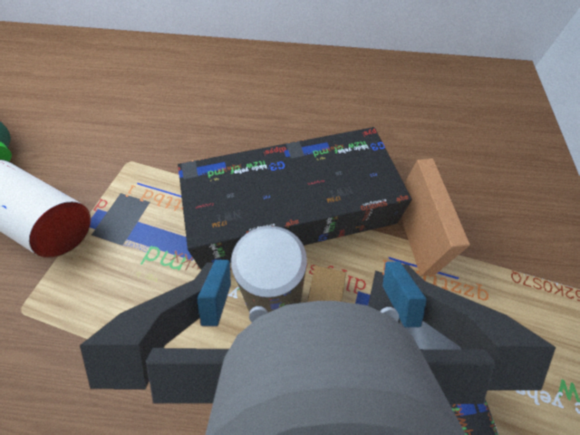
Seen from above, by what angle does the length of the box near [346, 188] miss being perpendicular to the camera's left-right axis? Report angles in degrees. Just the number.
74

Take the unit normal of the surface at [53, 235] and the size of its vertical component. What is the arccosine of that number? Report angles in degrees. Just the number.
90

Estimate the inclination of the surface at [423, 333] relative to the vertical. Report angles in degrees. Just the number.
55

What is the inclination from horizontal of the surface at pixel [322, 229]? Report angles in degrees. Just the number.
90

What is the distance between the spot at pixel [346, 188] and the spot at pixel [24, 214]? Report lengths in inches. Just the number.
12.7

